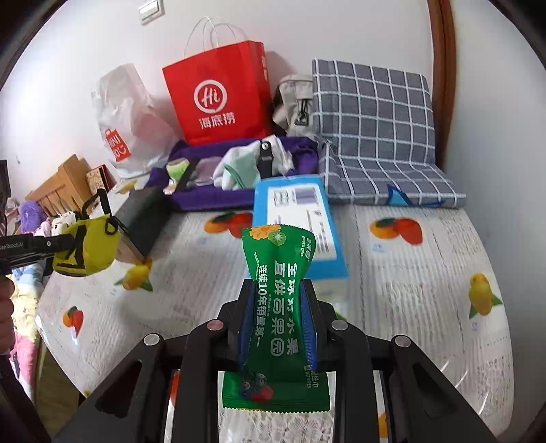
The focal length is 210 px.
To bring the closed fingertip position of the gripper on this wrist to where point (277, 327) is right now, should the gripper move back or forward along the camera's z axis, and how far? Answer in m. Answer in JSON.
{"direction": "back", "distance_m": 0.024}

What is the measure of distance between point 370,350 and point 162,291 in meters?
0.26

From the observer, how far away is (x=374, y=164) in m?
0.36

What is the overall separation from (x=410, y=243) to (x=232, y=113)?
1.458ft

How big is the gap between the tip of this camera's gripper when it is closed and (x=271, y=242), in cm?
3.0

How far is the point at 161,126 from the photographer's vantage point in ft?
1.46

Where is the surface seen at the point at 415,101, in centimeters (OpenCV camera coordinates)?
(28.9, -27.4, 30.6)

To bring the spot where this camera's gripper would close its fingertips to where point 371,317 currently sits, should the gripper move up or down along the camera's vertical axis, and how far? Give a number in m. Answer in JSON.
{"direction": "down", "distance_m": 0.052}

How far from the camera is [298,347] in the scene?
10.0cm

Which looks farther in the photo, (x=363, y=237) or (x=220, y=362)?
(x=363, y=237)

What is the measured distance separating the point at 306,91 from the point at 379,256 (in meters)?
0.37

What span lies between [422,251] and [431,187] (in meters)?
0.12

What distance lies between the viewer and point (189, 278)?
0.831 feet

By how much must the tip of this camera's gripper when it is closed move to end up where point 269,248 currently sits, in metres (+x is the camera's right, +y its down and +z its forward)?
(-0.006, -0.026, 0.000)

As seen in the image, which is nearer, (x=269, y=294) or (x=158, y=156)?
(x=269, y=294)

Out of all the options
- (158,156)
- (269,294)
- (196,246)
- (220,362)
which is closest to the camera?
(220,362)

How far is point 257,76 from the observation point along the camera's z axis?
367mm

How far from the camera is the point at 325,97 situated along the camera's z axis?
12.91 inches

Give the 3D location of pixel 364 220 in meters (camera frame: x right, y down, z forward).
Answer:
(0.124, -0.017, 0.283)

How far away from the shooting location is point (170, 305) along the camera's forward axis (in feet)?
0.74

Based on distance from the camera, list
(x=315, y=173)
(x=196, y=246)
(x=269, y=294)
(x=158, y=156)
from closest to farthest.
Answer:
(x=269, y=294) → (x=196, y=246) → (x=315, y=173) → (x=158, y=156)

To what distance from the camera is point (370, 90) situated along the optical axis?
31.6cm

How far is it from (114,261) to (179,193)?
175 mm

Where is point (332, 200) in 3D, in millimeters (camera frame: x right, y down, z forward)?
(81, -46, 301)

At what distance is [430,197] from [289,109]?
346 mm

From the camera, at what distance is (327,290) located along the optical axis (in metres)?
0.19

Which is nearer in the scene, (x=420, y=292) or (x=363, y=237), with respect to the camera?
(x=420, y=292)
